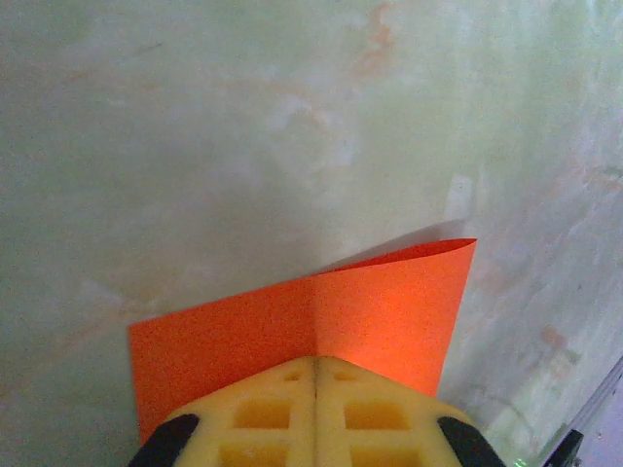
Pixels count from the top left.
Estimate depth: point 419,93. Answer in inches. Its depth is about 3.5 inches.
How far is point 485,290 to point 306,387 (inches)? Straight line: 4.0 inches.
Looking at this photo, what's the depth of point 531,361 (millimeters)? Roughly 226 millimeters from the viewpoint.
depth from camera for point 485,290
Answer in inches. 5.8 inches from the camera.
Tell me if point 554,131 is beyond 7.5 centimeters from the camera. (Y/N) Y.
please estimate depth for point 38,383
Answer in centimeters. Depth: 5.5 centimeters.
